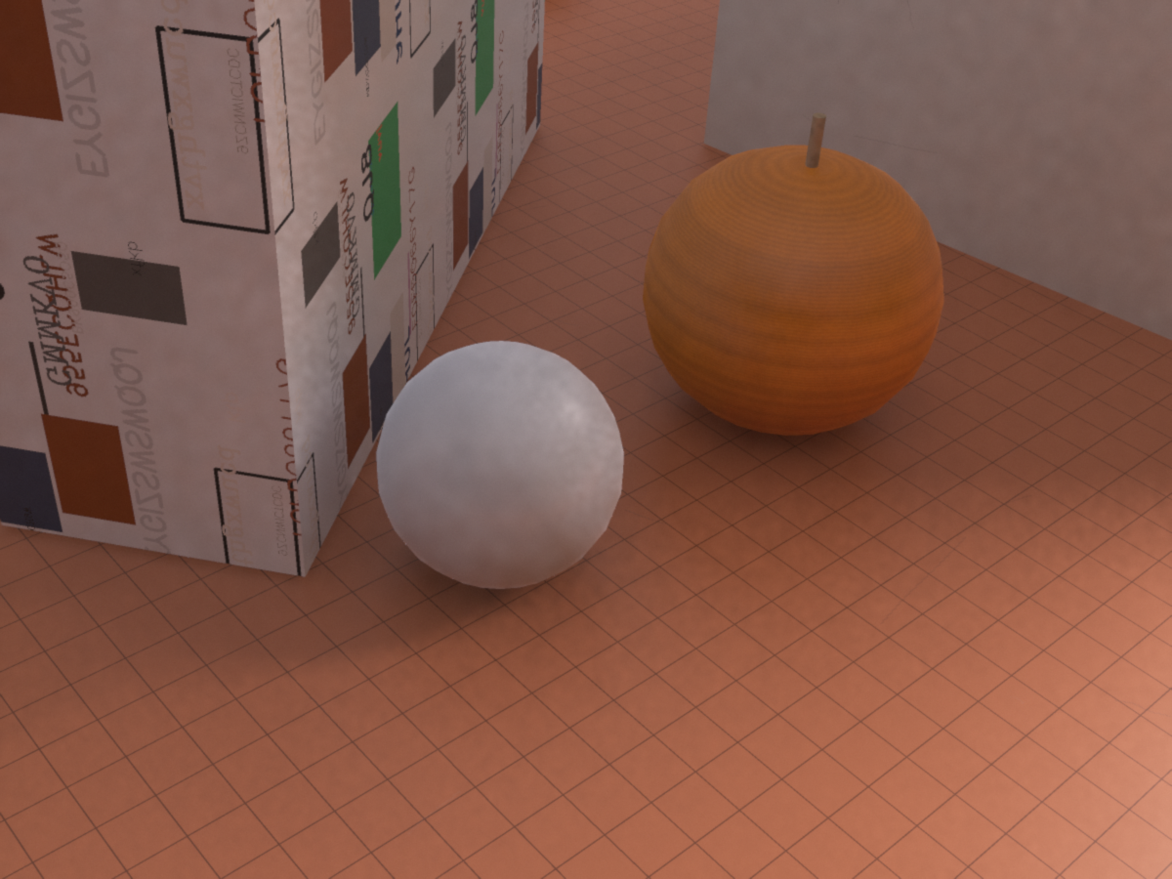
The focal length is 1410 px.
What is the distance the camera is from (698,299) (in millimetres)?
266

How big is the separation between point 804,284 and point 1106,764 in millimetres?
96

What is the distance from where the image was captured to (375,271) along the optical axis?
26.5 cm

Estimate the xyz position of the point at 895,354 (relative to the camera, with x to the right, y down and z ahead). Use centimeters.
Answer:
(5.8, -1.6, 26.7)

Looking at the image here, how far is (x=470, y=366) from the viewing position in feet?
0.764

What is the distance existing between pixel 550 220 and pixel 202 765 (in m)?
0.188

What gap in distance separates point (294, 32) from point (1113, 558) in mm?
176

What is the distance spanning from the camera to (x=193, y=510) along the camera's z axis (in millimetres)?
246

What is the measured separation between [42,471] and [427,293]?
0.093m

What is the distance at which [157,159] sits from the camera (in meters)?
0.206

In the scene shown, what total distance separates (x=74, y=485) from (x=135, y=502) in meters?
0.011

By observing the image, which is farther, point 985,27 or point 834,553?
point 985,27

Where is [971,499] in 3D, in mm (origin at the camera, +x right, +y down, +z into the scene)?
(76, 12, 280)

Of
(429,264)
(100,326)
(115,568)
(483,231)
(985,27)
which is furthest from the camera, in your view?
(483,231)

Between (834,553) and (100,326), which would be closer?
(100,326)

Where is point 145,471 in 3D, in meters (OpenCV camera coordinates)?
(-0.076, 0.005, 0.243)

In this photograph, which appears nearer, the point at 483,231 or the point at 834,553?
the point at 834,553

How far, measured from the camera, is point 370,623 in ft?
0.799

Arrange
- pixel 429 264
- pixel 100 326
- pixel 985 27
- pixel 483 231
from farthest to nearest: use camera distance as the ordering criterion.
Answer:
pixel 483 231, pixel 985 27, pixel 429 264, pixel 100 326

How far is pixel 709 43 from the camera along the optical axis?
46.8 centimetres

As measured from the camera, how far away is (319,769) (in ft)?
0.714

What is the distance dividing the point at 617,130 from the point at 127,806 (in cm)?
25.8

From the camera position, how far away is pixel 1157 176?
1.045ft
